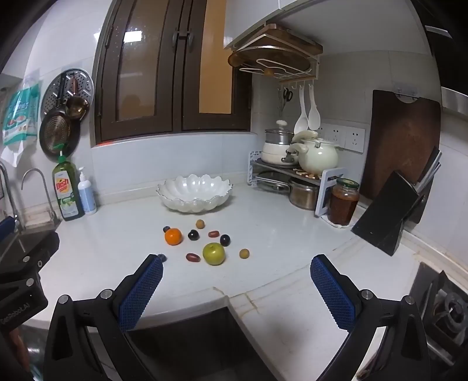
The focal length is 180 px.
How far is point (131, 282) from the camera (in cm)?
7.1
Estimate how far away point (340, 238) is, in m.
0.472
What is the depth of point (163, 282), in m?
0.317
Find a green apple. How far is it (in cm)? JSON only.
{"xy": [213, 251], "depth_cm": 36.3}
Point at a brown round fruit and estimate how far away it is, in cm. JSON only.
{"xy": [244, 253], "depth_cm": 39.8}
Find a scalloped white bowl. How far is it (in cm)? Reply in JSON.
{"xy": [192, 193], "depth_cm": 73.7}
